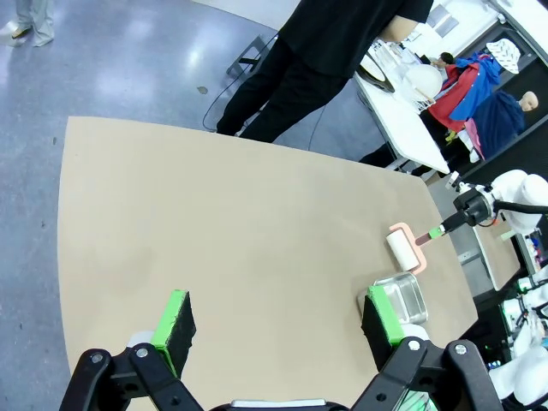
Locate any table with one point. Answer: x=215, y=215
How far is it from the roller @ x=402, y=250 over to point x=61, y=364? Answer: about 1140 mm
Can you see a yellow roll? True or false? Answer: false
